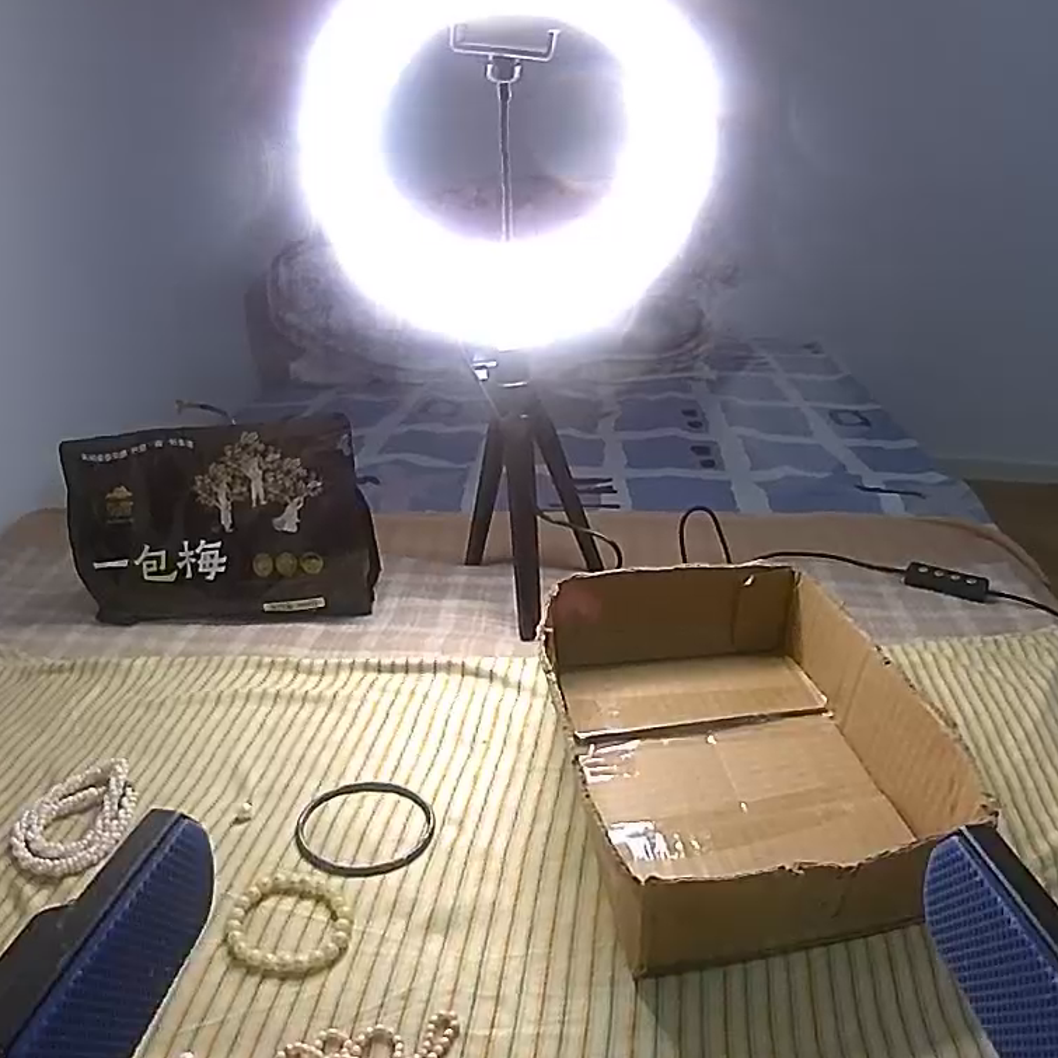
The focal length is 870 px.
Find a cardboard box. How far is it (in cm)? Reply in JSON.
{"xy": [777, 784], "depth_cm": 43.8}
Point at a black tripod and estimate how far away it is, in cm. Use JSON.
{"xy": [520, 436], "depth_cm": 60.2}
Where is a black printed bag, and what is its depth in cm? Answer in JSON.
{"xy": [185, 524], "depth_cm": 59.7}
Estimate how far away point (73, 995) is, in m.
0.068
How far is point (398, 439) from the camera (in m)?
1.072
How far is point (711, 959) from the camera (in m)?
0.329
